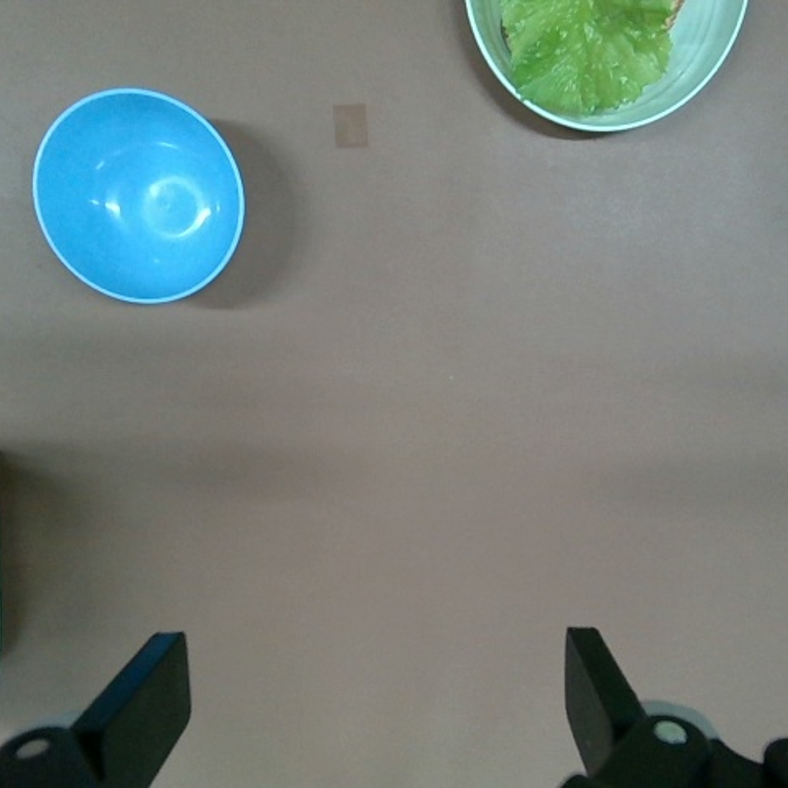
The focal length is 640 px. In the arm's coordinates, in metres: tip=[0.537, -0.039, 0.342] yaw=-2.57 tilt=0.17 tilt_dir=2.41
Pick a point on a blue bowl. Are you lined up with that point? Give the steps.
Blue bowl: pixel (137, 179)
Where the gripper would land: (386, 372)
Gap right in the picture ≈ -0.172 m
Gap up in the picture ≈ 0.148 m
Picture right, in the arm's axes = (cos(yaw), sin(yaw)) = (cos(-2.57), sin(-2.57)) = (-0.841, -0.541)
Picture up, in the arm's axes = (-sin(yaw), cos(yaw)) = (0.541, -0.841)
Move = gap right × picture right + gap up × picture up = -0.172 × (-0.841, -0.541) + 0.148 × (0.541, -0.841) = (0.225, -0.031) m
New position = tip + move = (0.537, -0.039) + (0.225, -0.031) = (0.762, -0.070) m
Length of the move = √(0.225² + (-0.031)²) = 0.227 m
Lined up (within 0.02 m)? 0.227 ≥ 0.02, so no
